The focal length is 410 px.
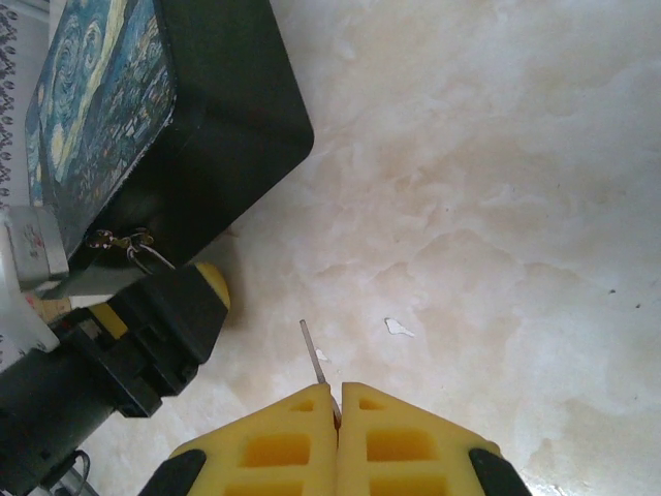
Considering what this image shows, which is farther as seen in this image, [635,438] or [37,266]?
[37,266]

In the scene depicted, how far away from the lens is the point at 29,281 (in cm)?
20.3

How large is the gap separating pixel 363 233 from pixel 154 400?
140 millimetres

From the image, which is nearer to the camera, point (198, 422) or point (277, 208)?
point (277, 208)

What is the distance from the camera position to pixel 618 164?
134 millimetres

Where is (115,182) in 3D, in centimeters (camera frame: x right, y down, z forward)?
(-11.1, -3.6, 20.7)

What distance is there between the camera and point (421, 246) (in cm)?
18.2

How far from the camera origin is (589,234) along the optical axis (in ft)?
0.455

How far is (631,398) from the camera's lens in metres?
0.129

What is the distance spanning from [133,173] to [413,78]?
0.141 meters

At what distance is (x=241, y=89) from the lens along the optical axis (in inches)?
7.76

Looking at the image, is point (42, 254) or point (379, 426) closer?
point (379, 426)

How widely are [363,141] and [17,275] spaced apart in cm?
18.1

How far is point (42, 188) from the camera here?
0.310 metres

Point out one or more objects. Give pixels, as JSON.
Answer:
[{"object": "key", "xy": [313, 351]}]

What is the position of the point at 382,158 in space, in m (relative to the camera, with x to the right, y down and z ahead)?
(0.025, -0.046, 0.199)

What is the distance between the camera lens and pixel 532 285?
15.1 cm

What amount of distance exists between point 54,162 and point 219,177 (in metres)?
0.156
